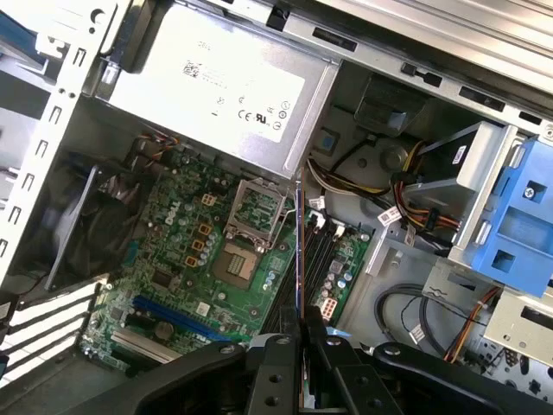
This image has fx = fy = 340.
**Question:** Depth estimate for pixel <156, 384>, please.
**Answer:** 3.5 inches

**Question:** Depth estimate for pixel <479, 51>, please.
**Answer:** 7.3 inches

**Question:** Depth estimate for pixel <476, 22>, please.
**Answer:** 7.2 inches

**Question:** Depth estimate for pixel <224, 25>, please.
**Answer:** 8.4 inches

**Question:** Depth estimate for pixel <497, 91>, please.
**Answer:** 7.5 inches

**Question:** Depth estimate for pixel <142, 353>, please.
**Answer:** 14.1 inches

